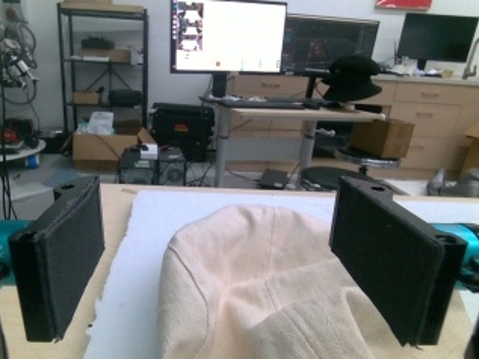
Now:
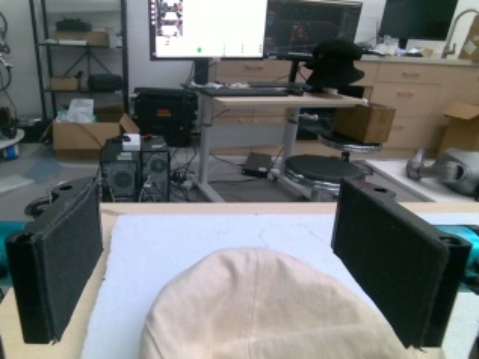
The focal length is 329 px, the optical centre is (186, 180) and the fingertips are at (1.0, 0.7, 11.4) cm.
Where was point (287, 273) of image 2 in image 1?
[303, 223]
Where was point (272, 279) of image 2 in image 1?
[288, 229]
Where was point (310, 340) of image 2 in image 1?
[325, 266]
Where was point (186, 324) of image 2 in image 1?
[205, 253]
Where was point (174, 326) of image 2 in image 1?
[195, 251]
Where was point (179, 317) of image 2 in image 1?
[199, 245]
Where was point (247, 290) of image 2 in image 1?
[263, 237]
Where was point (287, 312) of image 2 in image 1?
[303, 257]
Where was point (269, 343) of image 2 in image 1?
[285, 274]
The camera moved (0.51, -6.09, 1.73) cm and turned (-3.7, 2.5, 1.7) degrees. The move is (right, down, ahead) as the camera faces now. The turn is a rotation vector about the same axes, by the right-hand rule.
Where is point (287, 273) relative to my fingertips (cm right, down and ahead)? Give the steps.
In image 1: (303, 223)
Lens distortion: small
Without the rotation = (303, 223) rotated by (3.7, -2.5, -1.7) degrees = (287, 198)
Disparity in y = 198 − 273 = -75 px
Pixels from centre = 198 − 180 = 18 px
Depth = (focal length × move down − pixels from centre × move ahead) / disparity = (329 × (-6.09) − 18 × 1.73) / (-75) = (-2003.61 − 31.14) / (-75) = -2034.75 / (-75) = 27.1 cm
Right of the camera = (x − centre x) × depth / focal length = (287 − 186) × 27.1 / 329 = 8.3 cm
Down from the camera = (y − centre y) × depth / focal length = (273 − 180) × 27.1 / 329 = 7.7 cm
Offset = (right, down, depth) − fingertips = (8.3, 7.7, 27.1) − (1.0, 0.7, 11.4) = (7.3, 7.0, 15.7) cm
If I closed now, would that point be between the fingertips? no
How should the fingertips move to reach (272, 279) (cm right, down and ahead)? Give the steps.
In image 1: (288, 229)
Lens distortion: small
Without the rotation = (288, 229) rotated by (3.7, -2.5, -1.7) degrees = (273, 204)
Disparity in y = 204 − 279 = -75 px
Pixels from centre = 204 − 180 = 24 px
Depth = (focal length × move down − pixels from centre × move ahead) / disparity = (329 × (-6.09) − 24 × 1.73) / (-75) = (-2003.61 − 41.52) / (-75) = -2045.13 / (-75) = 27.3 cm
Right of the camera = (x − centre x) × depth / focal length = (272 − 186) × 27.3 / 329 = 7.1 cm
Down from the camera = (y − centre y) × depth / focal length = (279 − 180) × 27.3 / 329 = 8.2 cm
Offset = (right, down, depth) − fingertips = (7.1, 8.2, 27.3) − (1.0, 0.7, 11.4) = (6.1, 7.5, 15.9) cm
If I closed now, would that point be between the fingertips? no
